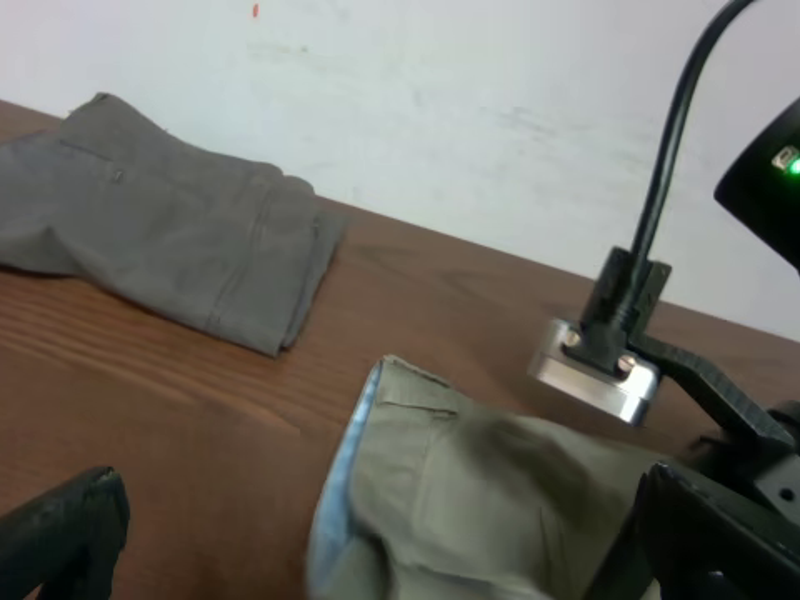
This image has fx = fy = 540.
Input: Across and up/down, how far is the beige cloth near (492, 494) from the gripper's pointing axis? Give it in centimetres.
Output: right by 6.2 cm, down by 16.3 cm
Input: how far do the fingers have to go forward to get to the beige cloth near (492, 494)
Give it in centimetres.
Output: 15.8 cm
